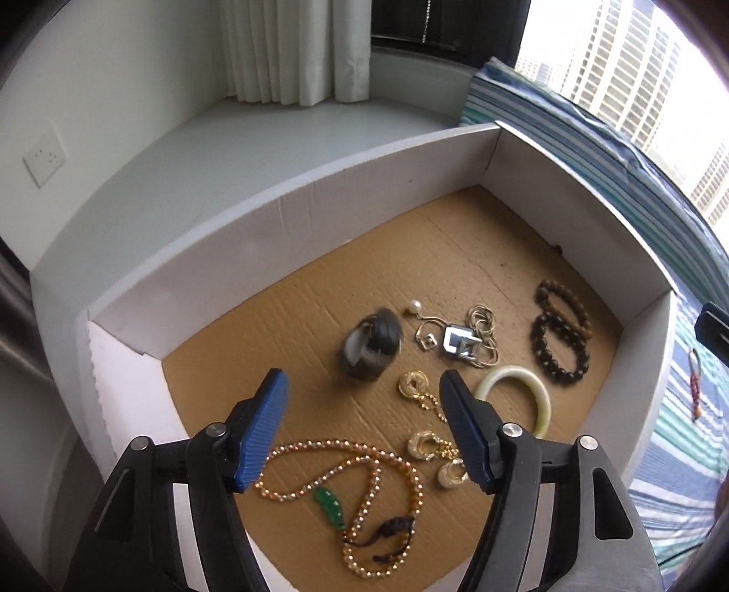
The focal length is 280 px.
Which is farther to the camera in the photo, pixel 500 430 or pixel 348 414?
pixel 348 414

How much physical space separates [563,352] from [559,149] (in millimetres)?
406

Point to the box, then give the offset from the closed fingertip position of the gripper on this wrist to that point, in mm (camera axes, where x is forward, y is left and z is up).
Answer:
[292,219], offset (75, 54, 98)

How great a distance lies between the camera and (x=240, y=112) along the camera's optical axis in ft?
1.579

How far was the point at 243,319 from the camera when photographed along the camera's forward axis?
23.4 centimetres

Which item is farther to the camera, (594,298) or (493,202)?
(493,202)

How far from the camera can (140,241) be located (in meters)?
0.289

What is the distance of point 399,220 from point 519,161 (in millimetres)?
178

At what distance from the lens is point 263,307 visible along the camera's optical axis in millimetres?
241

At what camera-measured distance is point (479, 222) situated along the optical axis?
31.0cm

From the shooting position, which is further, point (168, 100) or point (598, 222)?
point (168, 100)

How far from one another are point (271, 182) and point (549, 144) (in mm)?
496

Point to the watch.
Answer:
(372, 349)

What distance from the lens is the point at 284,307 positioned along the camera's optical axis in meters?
0.242

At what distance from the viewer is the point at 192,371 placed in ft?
0.680

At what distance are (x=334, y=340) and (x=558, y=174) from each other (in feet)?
1.013

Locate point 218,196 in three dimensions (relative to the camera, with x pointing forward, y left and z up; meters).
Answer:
(0.328, 0.195, 0.142)

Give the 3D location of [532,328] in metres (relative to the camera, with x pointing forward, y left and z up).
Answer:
(0.241, -0.168, -0.027)

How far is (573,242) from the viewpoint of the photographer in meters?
0.270
